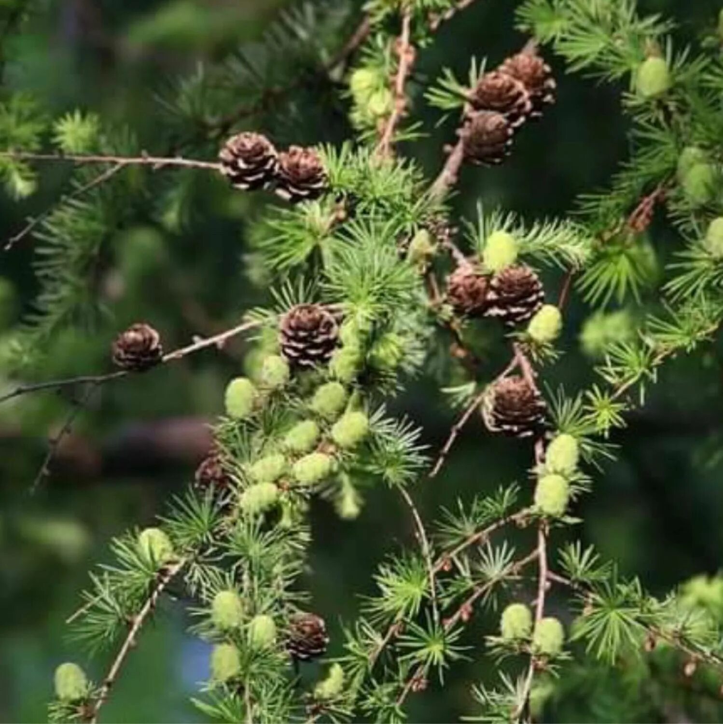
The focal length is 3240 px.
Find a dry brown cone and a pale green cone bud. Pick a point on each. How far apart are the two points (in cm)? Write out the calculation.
Dry brown cone: at (532, 78), depth ≈ 120.5 cm
Pale green cone bud: at (240, 398), depth ≈ 110.0 cm
Gap in the image plane ≈ 15.8 cm
Depth gap = 120.5 - 110.0 = 10.5 cm
Distance = sqrt(gap in the image plane^2 + depth gap^2) = sqrt(15.8^2 + 10.5^2) = 19.0 cm
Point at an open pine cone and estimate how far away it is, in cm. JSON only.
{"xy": [308, 335], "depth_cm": 109.0}
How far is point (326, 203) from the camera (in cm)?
117.7
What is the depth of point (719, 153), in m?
1.16
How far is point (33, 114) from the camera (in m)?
1.35
